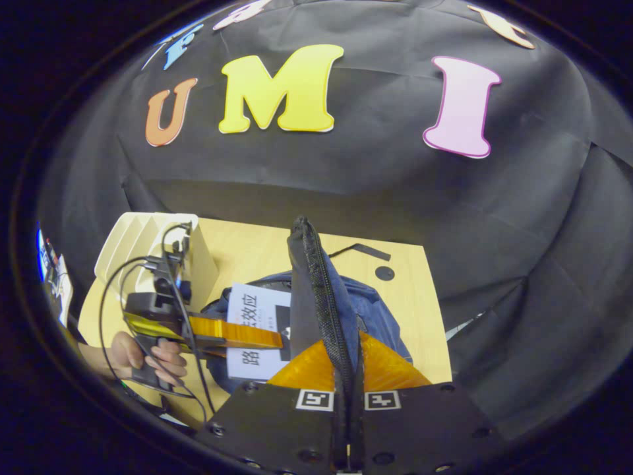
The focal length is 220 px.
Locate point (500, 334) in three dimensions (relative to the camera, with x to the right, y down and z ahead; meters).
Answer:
(0.694, 0.408, 0.527)

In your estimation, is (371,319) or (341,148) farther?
(341,148)

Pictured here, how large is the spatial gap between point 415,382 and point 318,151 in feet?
1.851

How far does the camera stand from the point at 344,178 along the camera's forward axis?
0.551 m

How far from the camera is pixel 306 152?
53.7 centimetres

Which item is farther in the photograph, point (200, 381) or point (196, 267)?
point (196, 267)

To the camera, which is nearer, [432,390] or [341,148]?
[432,390]

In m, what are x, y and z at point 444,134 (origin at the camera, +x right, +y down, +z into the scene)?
(0.276, -0.278, 0.385)

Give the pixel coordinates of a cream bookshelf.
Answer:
(146,241)

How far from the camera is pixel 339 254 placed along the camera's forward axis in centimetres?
64.5

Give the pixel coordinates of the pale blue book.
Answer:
(247, 361)

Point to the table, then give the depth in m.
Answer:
[403,310], 0.467 m

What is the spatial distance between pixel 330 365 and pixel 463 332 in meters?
1.041

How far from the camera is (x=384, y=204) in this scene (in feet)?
1.887

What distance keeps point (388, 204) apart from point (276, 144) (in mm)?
361

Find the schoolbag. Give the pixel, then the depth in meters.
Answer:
[370,316], 0.399 meters

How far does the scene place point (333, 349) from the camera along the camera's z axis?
100 mm

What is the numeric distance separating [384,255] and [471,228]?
11.35 inches

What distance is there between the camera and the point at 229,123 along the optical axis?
0.543 m

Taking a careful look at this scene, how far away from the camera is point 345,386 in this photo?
75 mm

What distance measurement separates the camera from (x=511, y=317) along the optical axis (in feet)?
1.657
